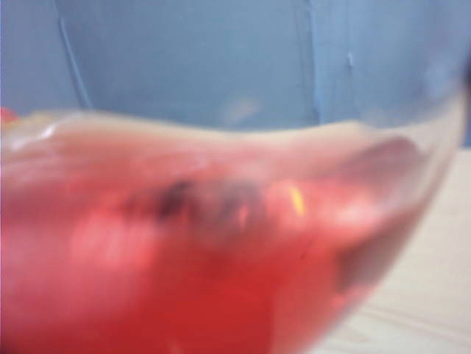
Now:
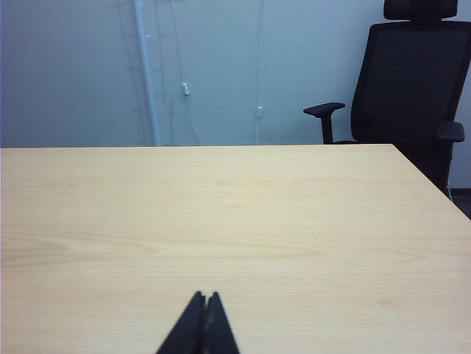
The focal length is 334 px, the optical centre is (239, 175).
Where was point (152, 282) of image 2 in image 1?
out of view
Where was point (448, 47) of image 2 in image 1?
out of view
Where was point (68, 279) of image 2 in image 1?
out of view
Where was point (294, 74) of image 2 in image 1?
out of view
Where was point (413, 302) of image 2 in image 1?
out of view
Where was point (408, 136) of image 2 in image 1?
out of view
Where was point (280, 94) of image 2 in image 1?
out of view
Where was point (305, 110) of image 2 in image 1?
out of view
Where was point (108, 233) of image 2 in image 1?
[419, 325]
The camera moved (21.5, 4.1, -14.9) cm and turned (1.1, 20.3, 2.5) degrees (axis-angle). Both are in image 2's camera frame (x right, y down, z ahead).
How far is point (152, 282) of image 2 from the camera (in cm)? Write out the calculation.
Match in image 1: out of view, so can't triangulate
Estimated depth ≈ 34.9 cm
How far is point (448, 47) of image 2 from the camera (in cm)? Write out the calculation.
Match in image 1: out of view, so can't triangulate
Estimated depth ≈ 123.1 cm
